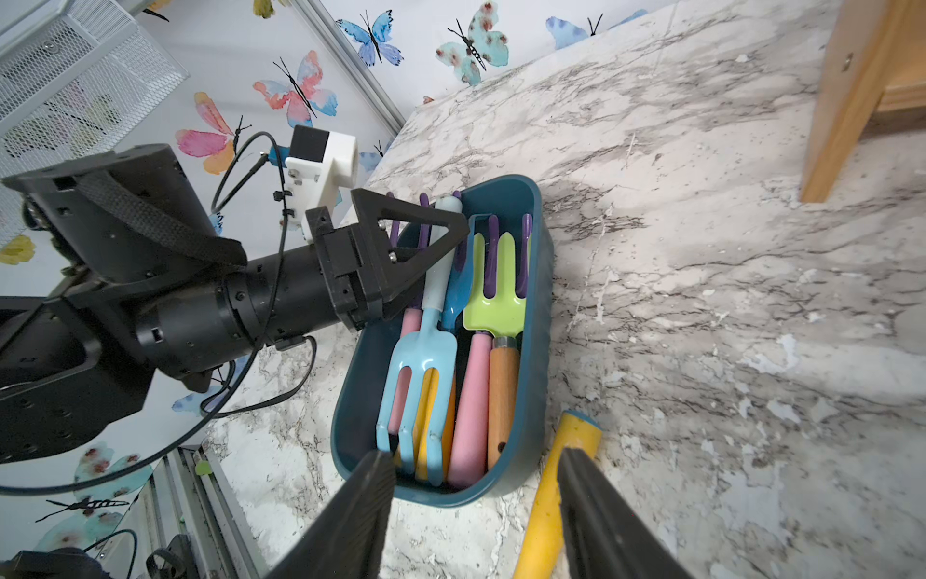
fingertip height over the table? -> approx. 5.6 inches
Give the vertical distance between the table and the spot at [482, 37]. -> approx. 2.2 inches
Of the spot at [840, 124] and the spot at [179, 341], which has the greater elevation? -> the spot at [179, 341]
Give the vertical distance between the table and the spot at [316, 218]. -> approx. 6.5 inches
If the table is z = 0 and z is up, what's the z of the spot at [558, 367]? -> approx. 0.0 inches
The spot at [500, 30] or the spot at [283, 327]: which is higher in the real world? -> the spot at [283, 327]
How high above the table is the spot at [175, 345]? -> approx. 7.2 inches
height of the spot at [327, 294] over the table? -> approx. 5.5 inches
